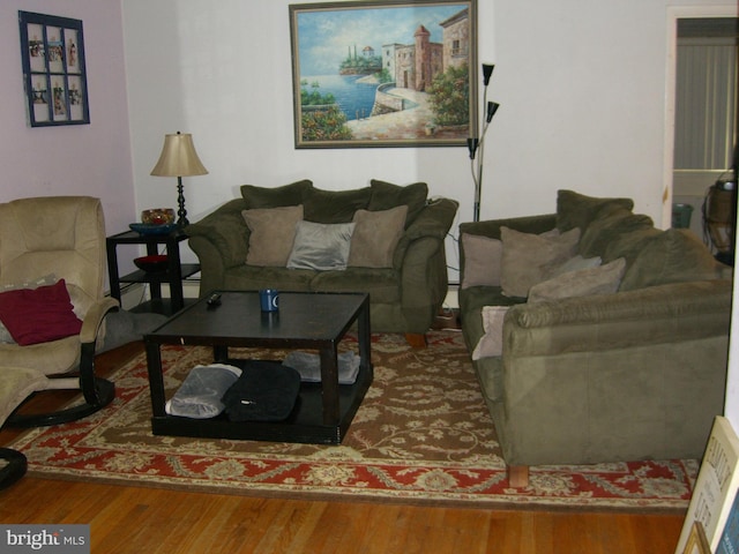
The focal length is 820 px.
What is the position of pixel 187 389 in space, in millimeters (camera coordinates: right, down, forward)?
(-883, 547, 3967)

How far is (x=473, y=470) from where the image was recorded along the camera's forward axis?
11.4ft

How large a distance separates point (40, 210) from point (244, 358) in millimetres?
1445

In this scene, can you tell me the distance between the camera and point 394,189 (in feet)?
18.6

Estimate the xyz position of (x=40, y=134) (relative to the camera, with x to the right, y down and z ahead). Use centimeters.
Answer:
(-210, -91, 523)

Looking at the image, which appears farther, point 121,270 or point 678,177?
point 678,177

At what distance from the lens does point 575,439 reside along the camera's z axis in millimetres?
3217

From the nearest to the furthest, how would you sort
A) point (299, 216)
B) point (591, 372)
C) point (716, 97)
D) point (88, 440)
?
point (591, 372)
point (88, 440)
point (299, 216)
point (716, 97)

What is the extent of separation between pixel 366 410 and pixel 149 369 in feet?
3.59

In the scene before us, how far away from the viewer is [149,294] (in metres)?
6.65

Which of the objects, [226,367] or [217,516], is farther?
[226,367]

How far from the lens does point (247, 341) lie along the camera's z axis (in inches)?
147

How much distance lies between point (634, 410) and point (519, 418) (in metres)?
0.46

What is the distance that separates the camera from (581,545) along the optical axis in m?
2.90

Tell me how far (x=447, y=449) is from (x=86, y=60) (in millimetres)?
3874

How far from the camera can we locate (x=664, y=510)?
3115 millimetres

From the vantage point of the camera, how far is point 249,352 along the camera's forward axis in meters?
5.16

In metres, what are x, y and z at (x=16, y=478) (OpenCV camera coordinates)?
(-1.50, 0.86, 3.48)

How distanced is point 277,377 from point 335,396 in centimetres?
42

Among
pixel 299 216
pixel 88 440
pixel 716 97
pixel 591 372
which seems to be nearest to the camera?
pixel 591 372

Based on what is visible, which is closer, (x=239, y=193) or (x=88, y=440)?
(x=88, y=440)

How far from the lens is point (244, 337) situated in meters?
3.75

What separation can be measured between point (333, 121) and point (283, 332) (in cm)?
267
